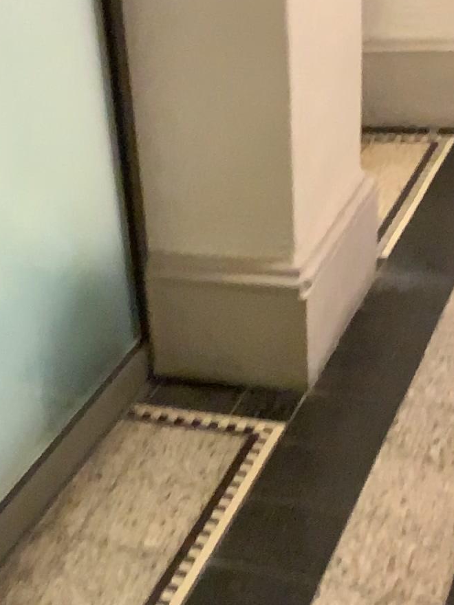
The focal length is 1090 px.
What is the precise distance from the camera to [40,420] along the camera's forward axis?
6.91 feet

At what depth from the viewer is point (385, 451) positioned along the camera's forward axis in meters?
2.21

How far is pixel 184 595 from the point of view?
1847mm

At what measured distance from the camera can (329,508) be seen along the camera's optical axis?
2.05 meters

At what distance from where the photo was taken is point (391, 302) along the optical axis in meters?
2.80

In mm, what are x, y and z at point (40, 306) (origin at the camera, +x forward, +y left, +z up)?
(2056, 356, -8)

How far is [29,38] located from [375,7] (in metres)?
2.07

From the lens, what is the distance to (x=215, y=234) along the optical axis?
232 cm

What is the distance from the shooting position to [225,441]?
2274 millimetres

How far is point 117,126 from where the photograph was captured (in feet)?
7.47

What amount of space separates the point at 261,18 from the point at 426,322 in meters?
0.93

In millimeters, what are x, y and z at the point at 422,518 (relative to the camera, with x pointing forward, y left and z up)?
(2009, -358, -397)

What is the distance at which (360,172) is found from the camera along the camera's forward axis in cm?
320

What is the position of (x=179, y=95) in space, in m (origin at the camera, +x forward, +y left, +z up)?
(2.21, 0.10, 0.41)
